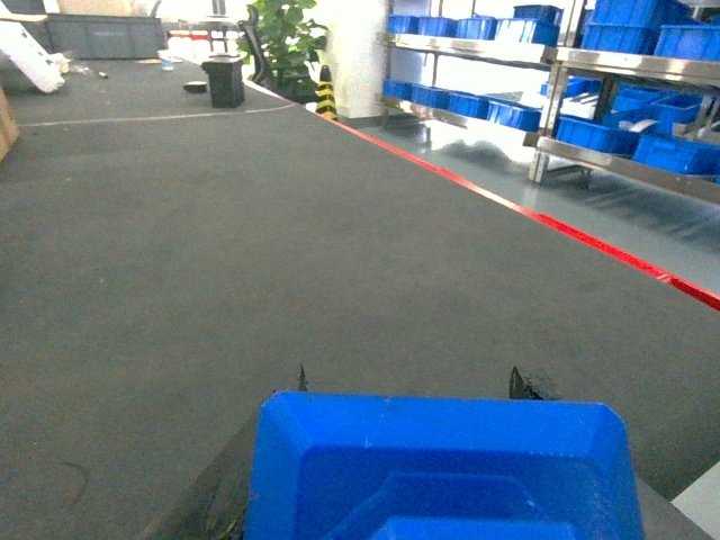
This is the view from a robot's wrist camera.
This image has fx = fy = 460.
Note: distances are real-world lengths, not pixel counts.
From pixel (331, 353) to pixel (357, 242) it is 249 mm.
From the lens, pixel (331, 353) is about 430 mm away.
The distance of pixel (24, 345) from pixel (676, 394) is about 605 mm.
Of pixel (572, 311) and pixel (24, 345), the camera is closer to pixel (24, 345).
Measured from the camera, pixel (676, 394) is 408 mm away.
